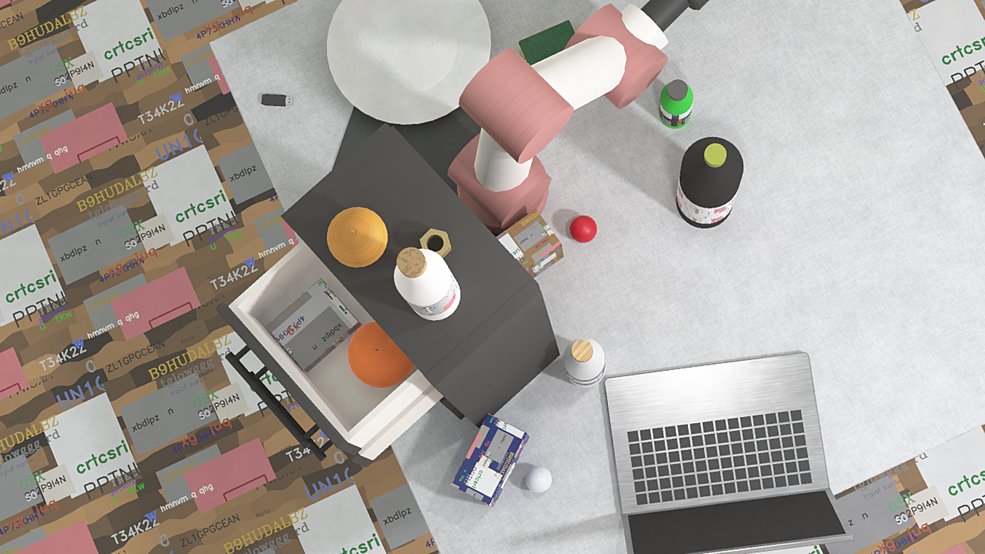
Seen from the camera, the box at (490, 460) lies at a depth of 8 ft.
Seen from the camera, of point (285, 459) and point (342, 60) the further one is point (285, 459).
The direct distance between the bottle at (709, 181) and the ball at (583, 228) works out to 1 ft.
